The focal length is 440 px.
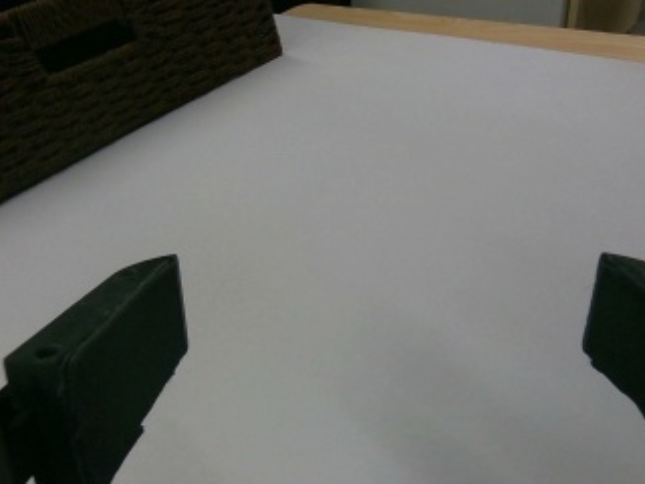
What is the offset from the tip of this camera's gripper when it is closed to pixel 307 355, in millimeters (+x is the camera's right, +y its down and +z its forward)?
(-21, 47, 93)

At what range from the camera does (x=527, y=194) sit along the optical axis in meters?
0.25

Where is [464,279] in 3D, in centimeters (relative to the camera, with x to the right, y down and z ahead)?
(7.1, 1.9, 21.5)

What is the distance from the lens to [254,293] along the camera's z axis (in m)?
0.24

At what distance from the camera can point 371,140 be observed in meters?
0.33

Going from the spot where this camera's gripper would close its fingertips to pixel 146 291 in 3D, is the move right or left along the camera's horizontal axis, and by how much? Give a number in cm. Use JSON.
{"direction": "left", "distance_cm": 4.6}

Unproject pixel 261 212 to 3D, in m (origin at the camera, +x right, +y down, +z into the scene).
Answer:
(-0.040, -0.019, 0.292)

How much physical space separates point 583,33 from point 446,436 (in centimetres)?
43.2

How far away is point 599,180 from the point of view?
241 mm

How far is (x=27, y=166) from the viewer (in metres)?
0.38

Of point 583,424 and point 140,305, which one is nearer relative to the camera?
point 140,305

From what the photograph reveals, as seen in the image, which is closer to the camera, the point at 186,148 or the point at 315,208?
the point at 315,208

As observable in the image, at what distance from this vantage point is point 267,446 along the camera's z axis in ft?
0.58

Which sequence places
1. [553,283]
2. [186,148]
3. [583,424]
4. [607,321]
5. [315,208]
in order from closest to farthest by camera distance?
[607,321]
[583,424]
[553,283]
[315,208]
[186,148]

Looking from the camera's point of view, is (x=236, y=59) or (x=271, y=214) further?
(x=236, y=59)

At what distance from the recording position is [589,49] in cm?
39.0

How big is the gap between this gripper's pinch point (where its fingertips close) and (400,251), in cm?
13.0

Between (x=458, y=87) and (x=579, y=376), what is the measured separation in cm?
26.1

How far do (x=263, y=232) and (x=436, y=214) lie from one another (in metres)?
0.11

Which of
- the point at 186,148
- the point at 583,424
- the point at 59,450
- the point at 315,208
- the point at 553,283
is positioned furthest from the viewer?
the point at 186,148

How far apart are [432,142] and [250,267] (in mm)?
155

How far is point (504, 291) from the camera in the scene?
20.4 cm

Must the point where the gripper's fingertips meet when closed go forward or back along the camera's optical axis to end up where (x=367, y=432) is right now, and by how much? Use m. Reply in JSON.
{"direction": "forward", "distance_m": 0.060}

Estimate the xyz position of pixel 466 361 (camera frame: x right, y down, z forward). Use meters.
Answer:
(0.061, 0.051, 0.183)

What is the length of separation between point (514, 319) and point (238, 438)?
0.13 metres

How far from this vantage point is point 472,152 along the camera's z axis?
0.29m

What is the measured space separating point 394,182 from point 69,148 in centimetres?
29.6
